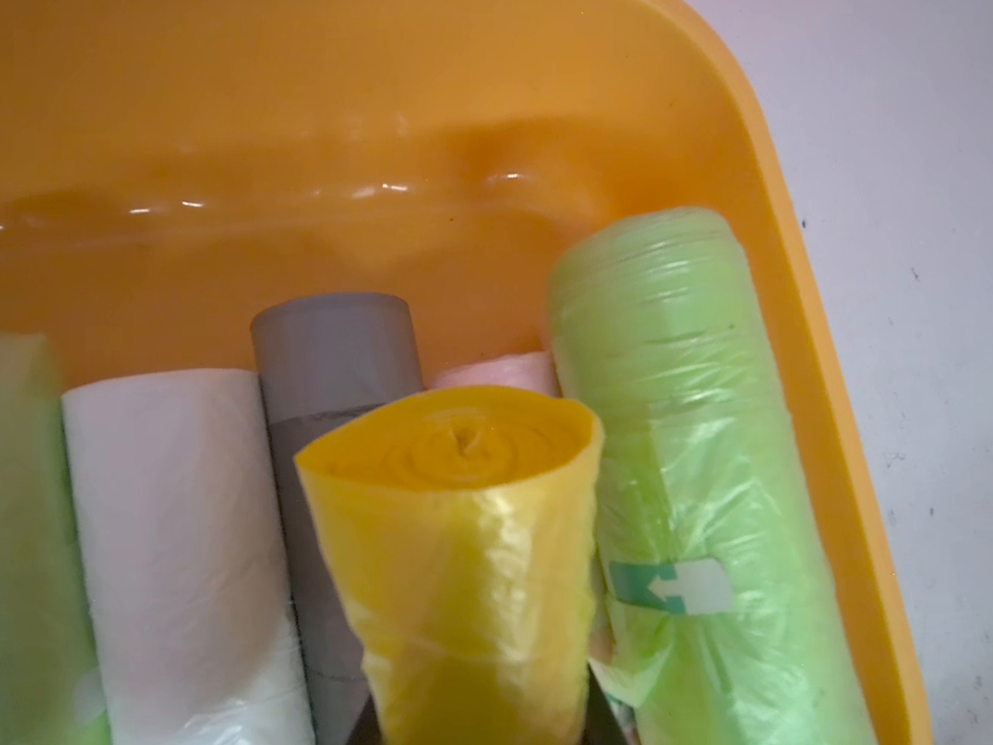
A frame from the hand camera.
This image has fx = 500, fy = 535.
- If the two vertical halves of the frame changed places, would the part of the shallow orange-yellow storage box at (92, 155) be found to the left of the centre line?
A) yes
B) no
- B) no
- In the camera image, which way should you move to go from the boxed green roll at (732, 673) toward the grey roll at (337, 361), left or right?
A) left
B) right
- A) left
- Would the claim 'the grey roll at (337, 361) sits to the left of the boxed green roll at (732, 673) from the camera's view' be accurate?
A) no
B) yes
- B) yes
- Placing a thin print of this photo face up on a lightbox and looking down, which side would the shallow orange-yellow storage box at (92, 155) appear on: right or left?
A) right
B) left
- B) left
